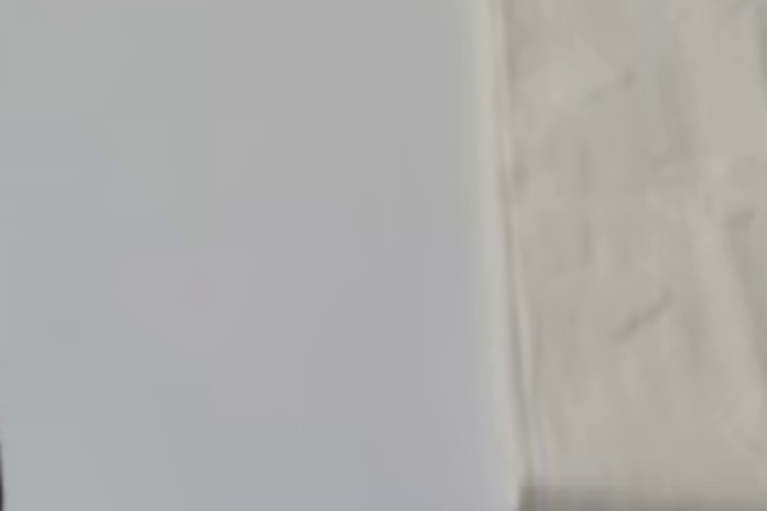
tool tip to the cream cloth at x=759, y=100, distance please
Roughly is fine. 358 mm
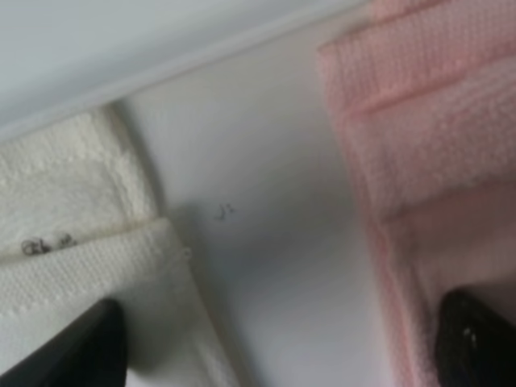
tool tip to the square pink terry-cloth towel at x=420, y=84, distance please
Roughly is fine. 65 mm
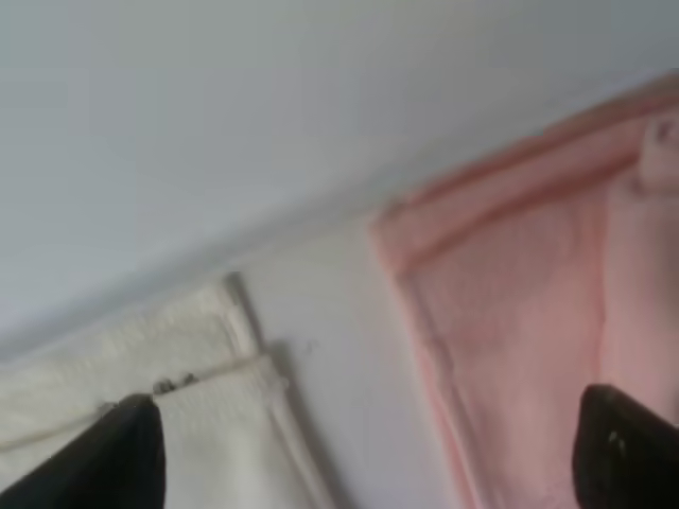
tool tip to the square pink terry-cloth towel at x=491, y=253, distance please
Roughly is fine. 77 mm
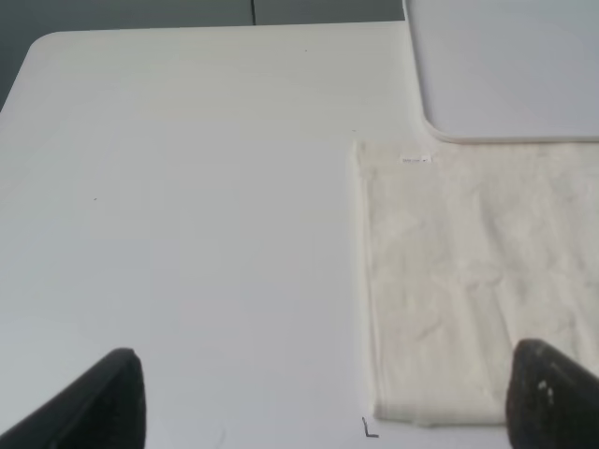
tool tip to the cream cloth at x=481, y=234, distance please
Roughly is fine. 357 mm
